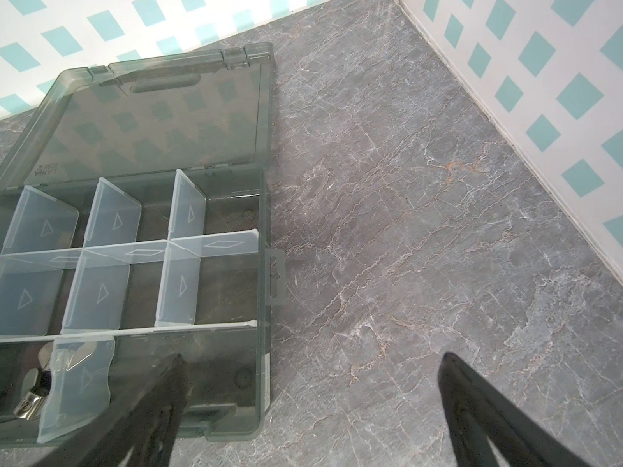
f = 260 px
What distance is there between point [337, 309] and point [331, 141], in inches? 6.8 inches
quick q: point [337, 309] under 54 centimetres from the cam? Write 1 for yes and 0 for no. 1
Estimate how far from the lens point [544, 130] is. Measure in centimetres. 28.6 centimetres
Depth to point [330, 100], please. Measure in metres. 0.318 metres
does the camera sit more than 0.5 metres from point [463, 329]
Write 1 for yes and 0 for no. 0
